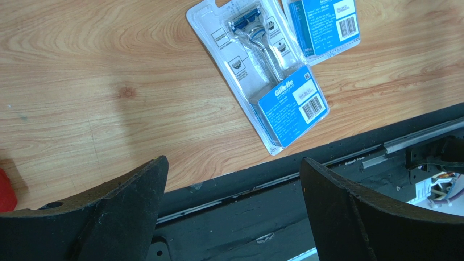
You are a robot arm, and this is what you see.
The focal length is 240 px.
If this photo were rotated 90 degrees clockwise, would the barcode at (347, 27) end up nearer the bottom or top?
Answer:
bottom
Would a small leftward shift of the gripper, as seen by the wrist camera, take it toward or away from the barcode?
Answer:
away from
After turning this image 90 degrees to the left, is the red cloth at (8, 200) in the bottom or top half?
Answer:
bottom
